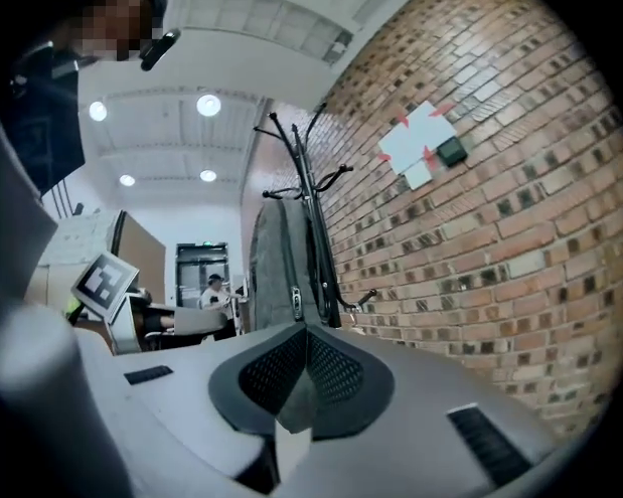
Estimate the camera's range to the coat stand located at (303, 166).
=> 43.5 cm
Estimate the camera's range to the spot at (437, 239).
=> 44.9 cm
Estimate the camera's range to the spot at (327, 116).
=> 90.5 cm
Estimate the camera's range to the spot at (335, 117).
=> 83.5 cm
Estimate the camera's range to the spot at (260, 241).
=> 25.9 cm
